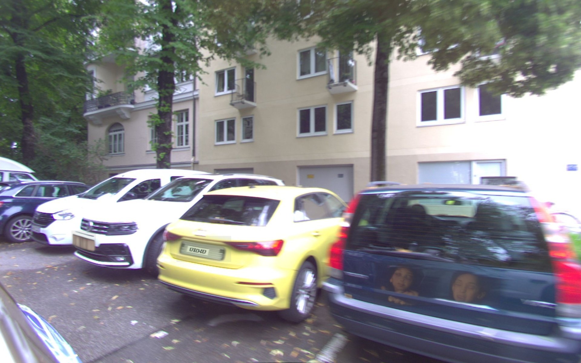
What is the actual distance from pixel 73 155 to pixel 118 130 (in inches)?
431

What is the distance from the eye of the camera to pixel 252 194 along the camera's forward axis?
345cm

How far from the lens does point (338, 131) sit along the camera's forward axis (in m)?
13.7

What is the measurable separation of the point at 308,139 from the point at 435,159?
18.4 ft

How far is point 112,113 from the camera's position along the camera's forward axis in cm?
2263

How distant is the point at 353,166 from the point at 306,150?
241cm

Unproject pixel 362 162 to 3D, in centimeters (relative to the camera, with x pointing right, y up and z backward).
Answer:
(332, 76, -1308)

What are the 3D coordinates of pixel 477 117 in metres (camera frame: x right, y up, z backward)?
(7.00, 2.25, -11.03)

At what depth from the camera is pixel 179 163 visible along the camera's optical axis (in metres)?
19.1

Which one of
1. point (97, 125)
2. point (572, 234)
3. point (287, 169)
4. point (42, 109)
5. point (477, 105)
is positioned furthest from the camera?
point (42, 109)

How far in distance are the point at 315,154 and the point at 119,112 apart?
1573 centimetres

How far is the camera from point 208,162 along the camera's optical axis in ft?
58.3

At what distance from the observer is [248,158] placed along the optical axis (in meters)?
16.2

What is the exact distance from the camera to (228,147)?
55.8 ft

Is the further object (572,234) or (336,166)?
(336,166)

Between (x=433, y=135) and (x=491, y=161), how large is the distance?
2.15 meters

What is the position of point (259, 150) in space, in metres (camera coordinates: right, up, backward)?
(-1.40, 1.54, -15.88)

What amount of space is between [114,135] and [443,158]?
2289 cm

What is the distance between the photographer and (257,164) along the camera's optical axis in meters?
15.9

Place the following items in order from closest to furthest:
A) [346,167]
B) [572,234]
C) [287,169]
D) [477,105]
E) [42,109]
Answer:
[572,234] < [477,105] < [346,167] < [287,169] < [42,109]

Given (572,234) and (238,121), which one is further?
(238,121)

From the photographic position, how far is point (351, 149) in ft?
43.7

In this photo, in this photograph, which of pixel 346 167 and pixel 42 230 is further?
pixel 346 167
